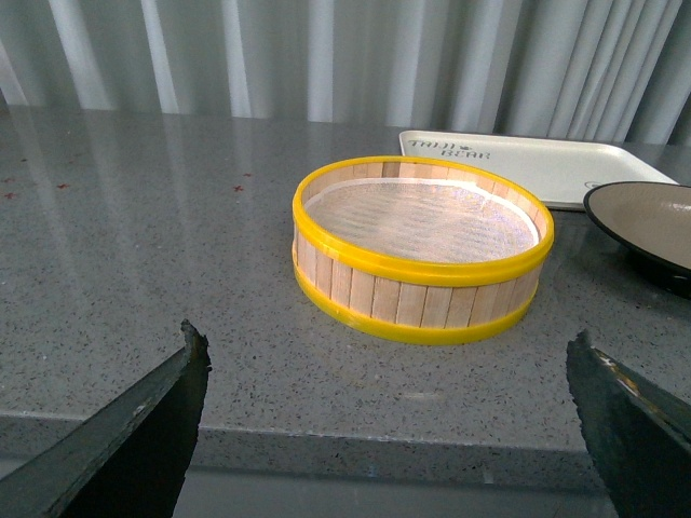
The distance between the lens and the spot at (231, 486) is 0.265 m.
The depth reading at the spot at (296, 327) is 0.320 m.
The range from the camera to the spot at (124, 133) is 0.706 m.
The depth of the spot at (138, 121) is 0.770 m.
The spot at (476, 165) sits 0.667 m from the camera.
